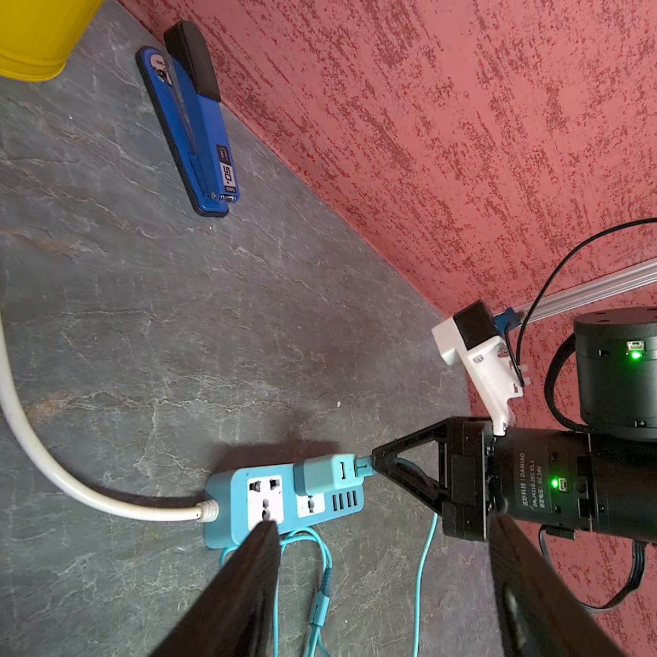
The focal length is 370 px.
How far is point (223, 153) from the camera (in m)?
0.34
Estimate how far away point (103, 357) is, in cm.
24.9
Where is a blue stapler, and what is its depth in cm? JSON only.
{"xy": [178, 74], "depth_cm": 33.0}
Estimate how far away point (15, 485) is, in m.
0.20
